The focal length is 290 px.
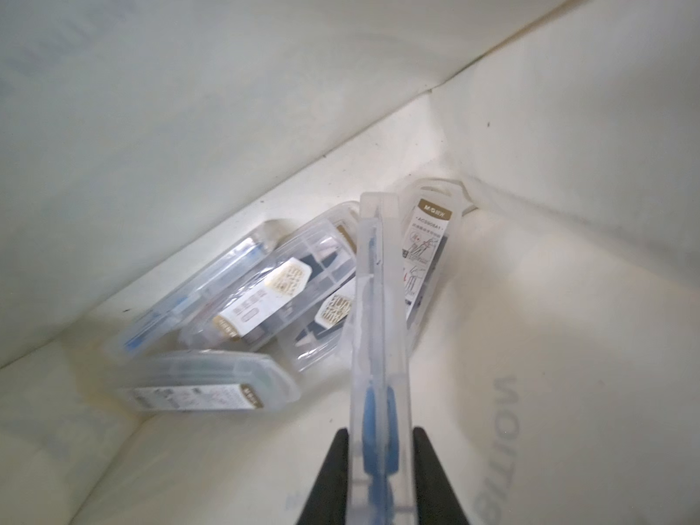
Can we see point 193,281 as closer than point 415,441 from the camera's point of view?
No

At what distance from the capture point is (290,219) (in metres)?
0.208

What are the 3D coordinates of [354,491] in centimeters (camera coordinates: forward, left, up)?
(7.9, -0.1, -5.9)

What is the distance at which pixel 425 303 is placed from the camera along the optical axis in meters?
0.197

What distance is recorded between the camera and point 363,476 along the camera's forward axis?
0.268ft

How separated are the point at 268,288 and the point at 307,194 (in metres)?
0.065

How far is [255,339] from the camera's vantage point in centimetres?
20.0

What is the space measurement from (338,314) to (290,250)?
2.00 inches

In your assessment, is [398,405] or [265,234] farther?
[265,234]

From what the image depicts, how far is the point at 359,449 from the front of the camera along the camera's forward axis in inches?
3.37

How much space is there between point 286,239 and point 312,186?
0.125 ft

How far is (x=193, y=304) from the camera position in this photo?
7.91 inches

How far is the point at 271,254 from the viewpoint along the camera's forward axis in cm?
19.6

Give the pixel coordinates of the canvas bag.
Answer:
(585, 227)

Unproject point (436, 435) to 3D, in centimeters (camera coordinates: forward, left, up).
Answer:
(15.2, -4.6, -8.6)

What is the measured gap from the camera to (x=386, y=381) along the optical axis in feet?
0.313

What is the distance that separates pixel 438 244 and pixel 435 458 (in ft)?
0.437
